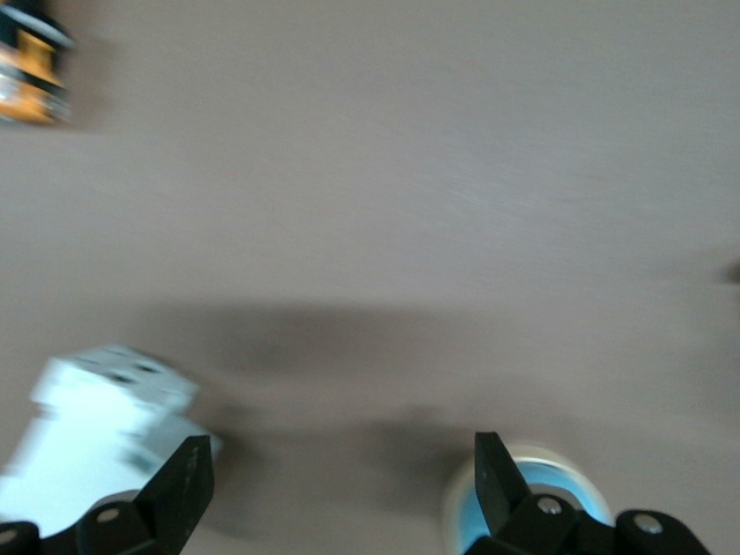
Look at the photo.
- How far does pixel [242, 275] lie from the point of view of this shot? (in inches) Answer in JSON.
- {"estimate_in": 8.0}
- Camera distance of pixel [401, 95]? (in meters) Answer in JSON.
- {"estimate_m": 0.193}
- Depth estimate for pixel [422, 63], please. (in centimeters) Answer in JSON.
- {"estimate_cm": 19.1}
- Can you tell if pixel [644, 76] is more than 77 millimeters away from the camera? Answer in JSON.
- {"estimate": true}
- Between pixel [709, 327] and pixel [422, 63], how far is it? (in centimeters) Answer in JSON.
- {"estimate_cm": 16.4}
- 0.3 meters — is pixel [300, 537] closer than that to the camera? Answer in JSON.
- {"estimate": true}
